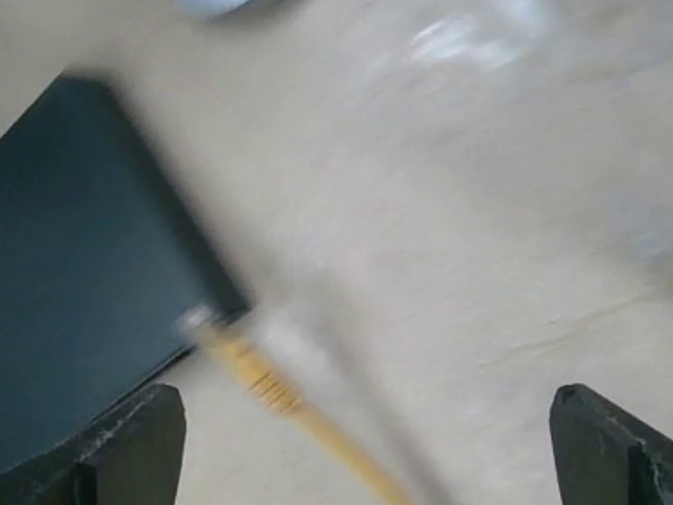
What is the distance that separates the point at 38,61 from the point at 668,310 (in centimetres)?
24.0

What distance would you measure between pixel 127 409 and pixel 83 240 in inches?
6.24

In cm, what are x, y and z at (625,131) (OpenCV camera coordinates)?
(8.2, -3.4, 21.8)

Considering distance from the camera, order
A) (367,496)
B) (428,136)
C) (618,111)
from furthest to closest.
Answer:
(367,496), (428,136), (618,111)

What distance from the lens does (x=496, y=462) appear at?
24.3cm

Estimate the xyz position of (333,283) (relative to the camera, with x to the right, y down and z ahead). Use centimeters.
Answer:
(-0.1, 1.1, 26.1)

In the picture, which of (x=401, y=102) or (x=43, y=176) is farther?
(x=43, y=176)

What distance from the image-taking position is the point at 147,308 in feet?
0.860

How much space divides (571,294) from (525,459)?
55 mm

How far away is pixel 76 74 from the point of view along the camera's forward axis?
10.62 inches

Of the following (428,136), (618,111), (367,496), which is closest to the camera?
(618,111)

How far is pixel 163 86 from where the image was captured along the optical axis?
281mm

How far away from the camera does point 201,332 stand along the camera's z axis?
0.256 meters

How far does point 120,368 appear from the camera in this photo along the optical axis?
270 mm

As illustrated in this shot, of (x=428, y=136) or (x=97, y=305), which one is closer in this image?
(x=428, y=136)

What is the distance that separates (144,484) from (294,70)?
0.169 meters

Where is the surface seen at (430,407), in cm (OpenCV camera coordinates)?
(3.1, 5.1, 25.1)

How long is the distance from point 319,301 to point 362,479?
0.063 meters

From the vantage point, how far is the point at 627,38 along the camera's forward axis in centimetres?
21.6

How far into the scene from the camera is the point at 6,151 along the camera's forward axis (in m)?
0.281

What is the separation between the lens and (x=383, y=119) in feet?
0.814

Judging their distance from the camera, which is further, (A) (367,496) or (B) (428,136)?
(A) (367,496)

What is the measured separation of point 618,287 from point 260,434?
135 millimetres
